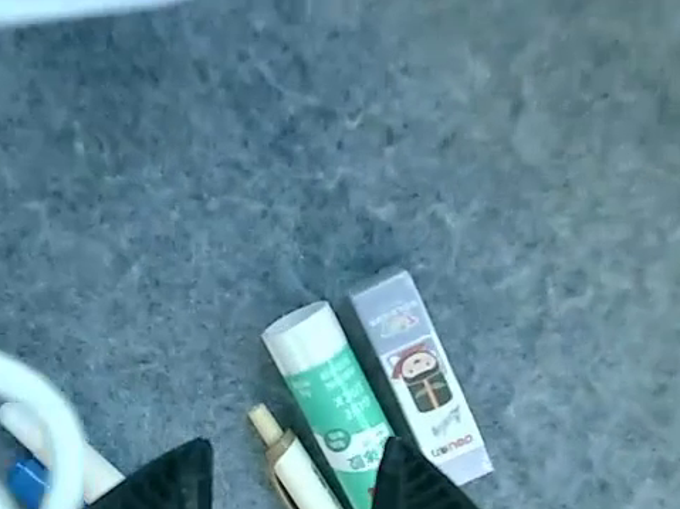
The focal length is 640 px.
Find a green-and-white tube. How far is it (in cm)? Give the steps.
Location: (307, 345)
Edges: (311, 429), (374, 395)
Span in pixels = √((374 − 311)² + (429 − 395)²) = 72 px
Real span ≈ 1.9 cm
Distance from the camera = focal length × real span / span in pixels = 640 × 1.9 / 72 = 16.9 cm
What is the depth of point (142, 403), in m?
0.18
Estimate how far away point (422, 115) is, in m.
0.17
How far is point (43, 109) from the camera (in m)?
0.17
